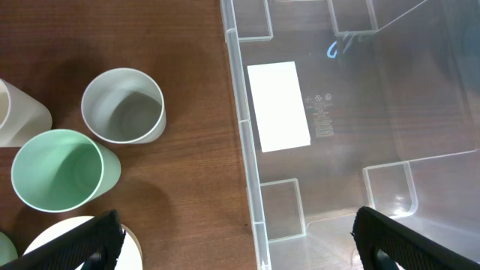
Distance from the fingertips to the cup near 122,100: 26cm.
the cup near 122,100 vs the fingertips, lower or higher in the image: Higher.
